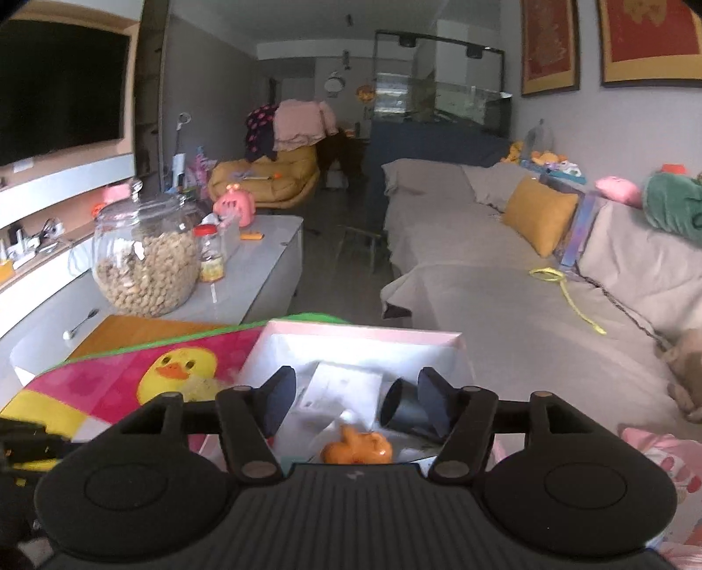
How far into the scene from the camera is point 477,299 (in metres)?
0.723

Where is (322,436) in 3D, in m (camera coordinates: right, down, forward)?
(-0.027, 0.111, 0.244)

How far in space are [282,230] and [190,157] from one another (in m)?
2.782

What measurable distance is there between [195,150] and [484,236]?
11.216 feet

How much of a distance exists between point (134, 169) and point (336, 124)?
174.9 cm

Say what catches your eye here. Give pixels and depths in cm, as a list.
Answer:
- box [364,332]: 32.0 cm
- toy [358,447]: 21.6 cm
- cup [402,410]: 25.8 cm

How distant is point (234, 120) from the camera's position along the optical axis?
12.743 ft

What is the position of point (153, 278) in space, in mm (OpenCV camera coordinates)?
(-430, -38, 601)

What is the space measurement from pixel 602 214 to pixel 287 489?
1.176 m

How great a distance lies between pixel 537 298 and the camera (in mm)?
720

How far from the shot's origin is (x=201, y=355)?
1.204 feet

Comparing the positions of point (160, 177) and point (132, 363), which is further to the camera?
point (160, 177)

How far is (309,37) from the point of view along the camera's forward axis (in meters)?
3.868

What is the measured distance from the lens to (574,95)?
1.158 m

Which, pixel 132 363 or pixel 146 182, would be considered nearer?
pixel 132 363

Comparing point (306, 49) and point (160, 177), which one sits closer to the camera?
point (160, 177)

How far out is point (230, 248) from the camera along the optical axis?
951 mm

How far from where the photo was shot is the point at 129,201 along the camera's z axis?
0.591 m
